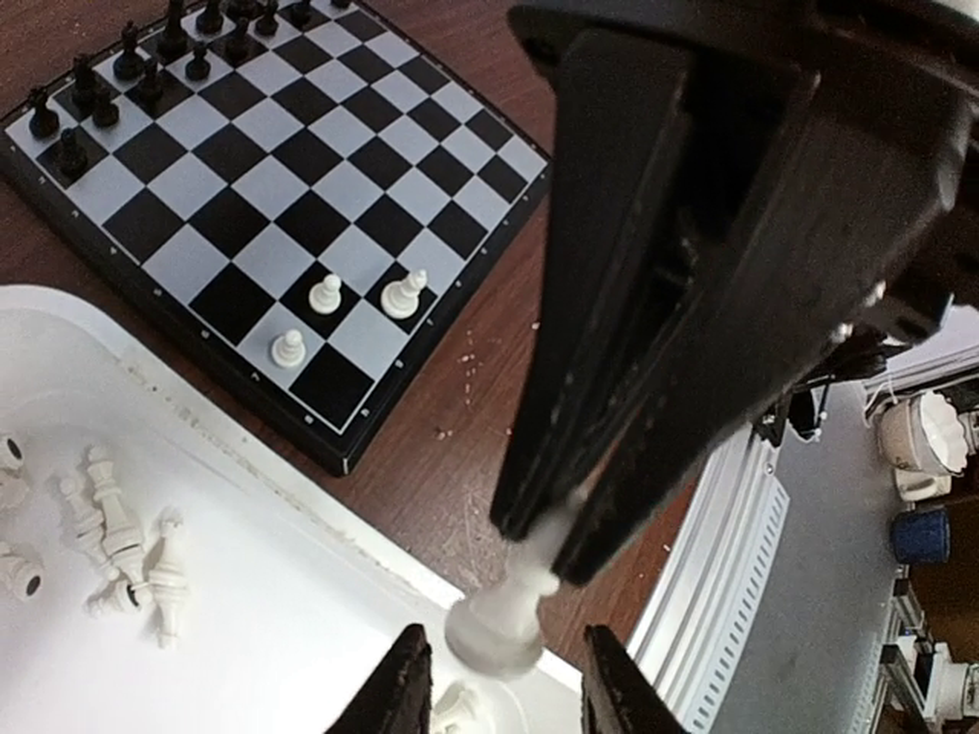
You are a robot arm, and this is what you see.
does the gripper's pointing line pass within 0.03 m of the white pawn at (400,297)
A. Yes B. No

B. No

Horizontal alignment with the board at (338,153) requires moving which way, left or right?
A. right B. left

B. left

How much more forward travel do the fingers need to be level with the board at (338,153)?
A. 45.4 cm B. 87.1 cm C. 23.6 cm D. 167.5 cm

C. 23.6 cm

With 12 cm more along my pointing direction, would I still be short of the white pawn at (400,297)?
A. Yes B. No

A. Yes

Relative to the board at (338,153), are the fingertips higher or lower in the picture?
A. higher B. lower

B. lower

